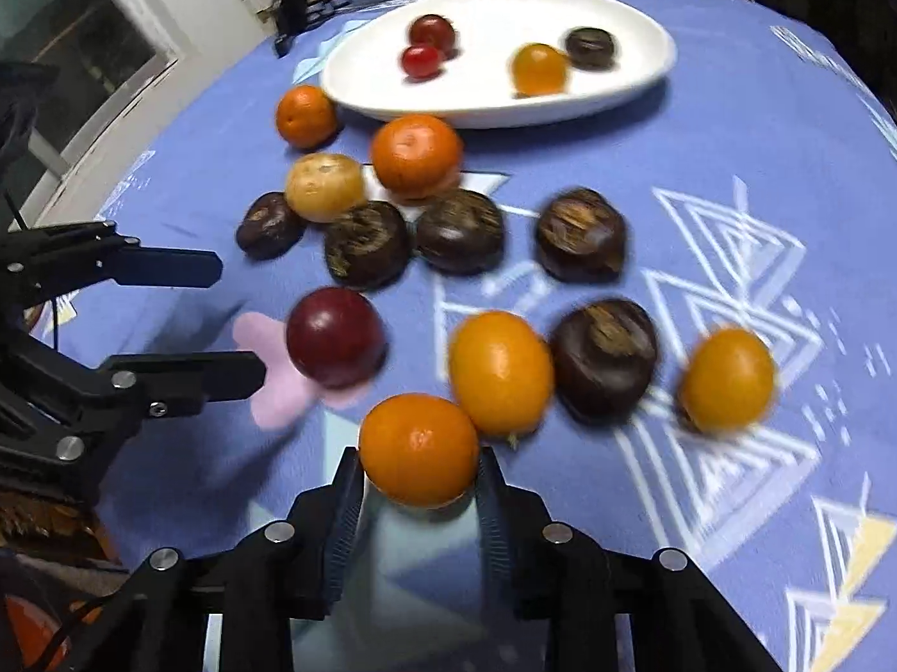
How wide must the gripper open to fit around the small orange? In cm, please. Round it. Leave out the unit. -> 3
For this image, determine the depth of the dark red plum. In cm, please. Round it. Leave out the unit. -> 14
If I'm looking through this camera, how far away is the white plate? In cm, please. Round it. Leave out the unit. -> 16
